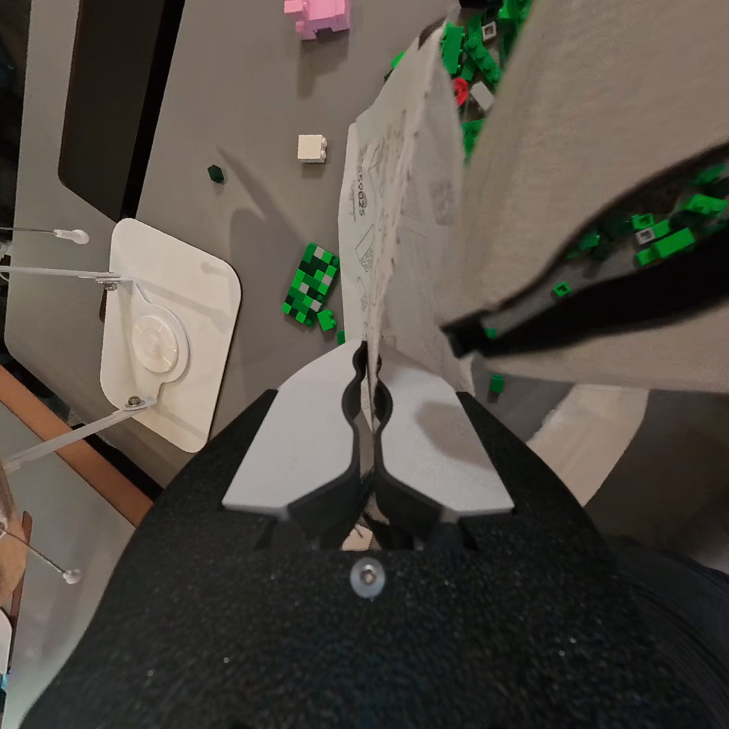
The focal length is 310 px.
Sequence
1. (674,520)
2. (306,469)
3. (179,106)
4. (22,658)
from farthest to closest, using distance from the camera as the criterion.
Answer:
(22,658), (179,106), (674,520), (306,469)

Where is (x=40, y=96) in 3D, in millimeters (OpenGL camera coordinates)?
(-333, 276, -315)

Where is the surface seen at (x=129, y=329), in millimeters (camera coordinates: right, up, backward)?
(-261, 39, -340)

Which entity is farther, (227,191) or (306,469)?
(227,191)

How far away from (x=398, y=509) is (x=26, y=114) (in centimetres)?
54.0

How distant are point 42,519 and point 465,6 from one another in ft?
2.31

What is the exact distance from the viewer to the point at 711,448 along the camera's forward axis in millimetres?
201

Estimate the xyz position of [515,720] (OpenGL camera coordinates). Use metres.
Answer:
(0.018, -0.043, -0.037)

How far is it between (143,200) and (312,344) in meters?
0.23

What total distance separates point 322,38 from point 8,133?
193.8cm

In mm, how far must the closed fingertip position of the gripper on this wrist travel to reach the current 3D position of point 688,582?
261

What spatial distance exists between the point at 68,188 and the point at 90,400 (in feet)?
0.82

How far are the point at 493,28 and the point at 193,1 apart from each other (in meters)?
0.24

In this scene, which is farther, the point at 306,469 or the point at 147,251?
the point at 147,251

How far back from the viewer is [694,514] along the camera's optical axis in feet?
0.70

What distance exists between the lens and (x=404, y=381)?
0.10 meters

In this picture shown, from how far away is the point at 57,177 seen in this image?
1.092ft

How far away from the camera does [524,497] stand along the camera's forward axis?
0.07m

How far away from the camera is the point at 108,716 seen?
37 millimetres

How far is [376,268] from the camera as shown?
0.307ft

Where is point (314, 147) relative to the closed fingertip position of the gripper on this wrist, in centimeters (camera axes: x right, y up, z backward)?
(-3.9, 15.6, -8.9)

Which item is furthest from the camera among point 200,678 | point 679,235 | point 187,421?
point 187,421

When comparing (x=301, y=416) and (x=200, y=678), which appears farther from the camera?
(x=301, y=416)

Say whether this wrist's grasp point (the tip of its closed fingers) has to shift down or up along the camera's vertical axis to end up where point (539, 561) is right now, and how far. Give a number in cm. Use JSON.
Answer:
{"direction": "down", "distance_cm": 4.5}

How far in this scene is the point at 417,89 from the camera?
0.07 meters

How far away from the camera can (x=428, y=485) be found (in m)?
0.07

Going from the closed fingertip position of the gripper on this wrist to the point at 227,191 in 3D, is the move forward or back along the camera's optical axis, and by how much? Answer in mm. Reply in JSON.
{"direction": "forward", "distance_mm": 129}
